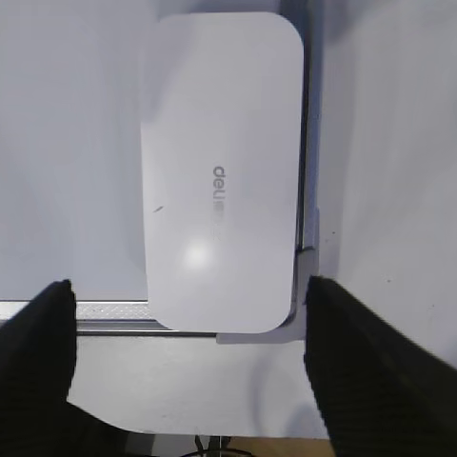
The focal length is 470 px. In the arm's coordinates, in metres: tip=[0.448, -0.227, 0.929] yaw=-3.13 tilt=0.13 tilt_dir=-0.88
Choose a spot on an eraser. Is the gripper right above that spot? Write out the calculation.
Eraser: at (221, 171)
Where the gripper would land: (199, 218)
Offset right in the picture ≈ 0.008 m
Offset up in the picture ≈ 0.019 m
Picture right, in the arm's axes = (cos(yaw), sin(yaw)) = (cos(-3.13), sin(-3.13)) = (-1.000, -0.012)
Picture up, in the arm's axes = (-sin(yaw), cos(yaw)) = (0.012, -1.000)
Move = offset right × picture right + offset up × picture up = 0.008 × (-1.000, -0.012) + 0.019 × (0.012, -1.000) = (-0.008, -0.019) m
Target = tip + move = (0.448, -0.227) + (-0.008, -0.019) = (0.440, -0.246) m
Length of the move = √((-0.008)² + (-0.019)²) = 0.021 m
Lined up (within 0.02 m)? 0.021 ≥ 0.02, so no
